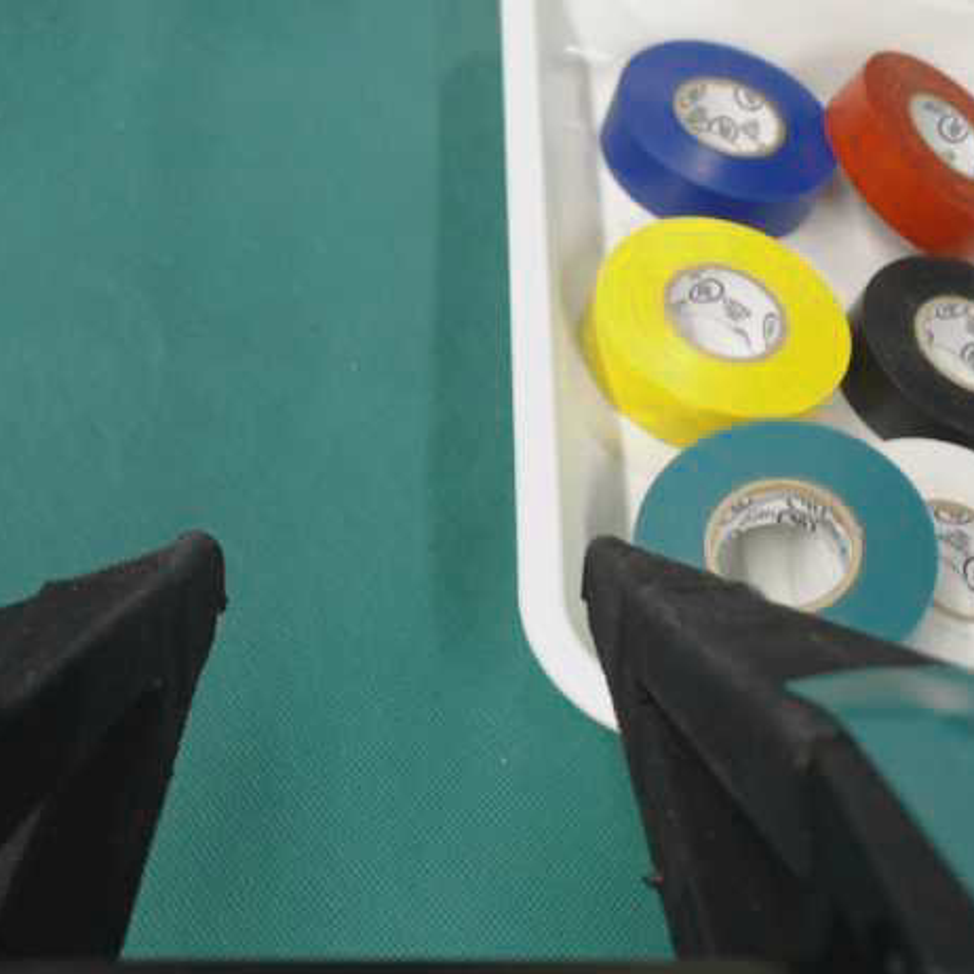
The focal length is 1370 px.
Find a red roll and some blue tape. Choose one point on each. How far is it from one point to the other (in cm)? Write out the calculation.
Red roll: at (918, 146), depth ≈ 42.4 cm
Blue tape: at (730, 167), depth ≈ 41.8 cm
Gap in the image plane ≈ 6.0 cm
Depth gap = 42.4 − 41.8 = 0.6 cm
Total distance = √(gap in the image plane² + depth gap²) = √(6.0² + 0.6²) = 6.0 cm
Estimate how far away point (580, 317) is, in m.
0.40
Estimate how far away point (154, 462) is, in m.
0.34
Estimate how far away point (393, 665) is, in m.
0.33
